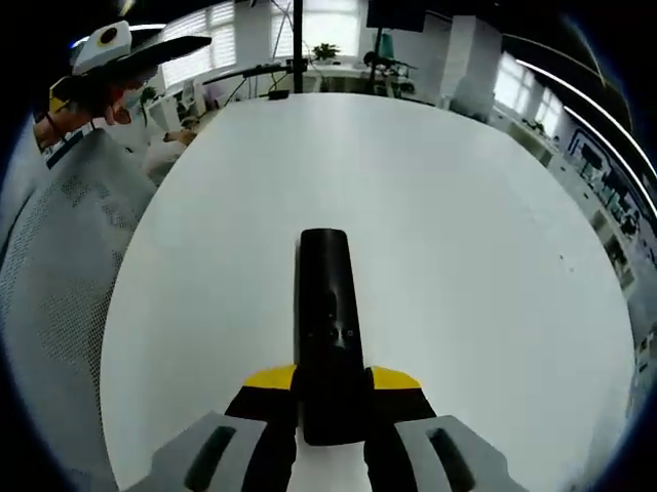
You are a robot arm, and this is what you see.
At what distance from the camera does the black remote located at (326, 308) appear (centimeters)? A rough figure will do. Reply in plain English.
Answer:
13 cm, roughly.
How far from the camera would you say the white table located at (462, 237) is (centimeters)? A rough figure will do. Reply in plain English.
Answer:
20 cm or so.
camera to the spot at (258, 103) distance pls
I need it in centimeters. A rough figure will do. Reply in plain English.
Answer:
It's roughly 46 cm from the lens.
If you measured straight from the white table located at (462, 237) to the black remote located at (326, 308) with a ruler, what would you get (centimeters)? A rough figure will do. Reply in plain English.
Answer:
approx 17 cm
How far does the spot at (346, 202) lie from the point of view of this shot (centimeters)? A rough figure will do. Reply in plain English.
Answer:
Around 22 cm.
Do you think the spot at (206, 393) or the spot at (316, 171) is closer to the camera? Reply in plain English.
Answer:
The spot at (206, 393) is nearer the lens.
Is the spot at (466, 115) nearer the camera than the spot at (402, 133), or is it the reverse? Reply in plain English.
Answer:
That would be the spot at (402, 133).
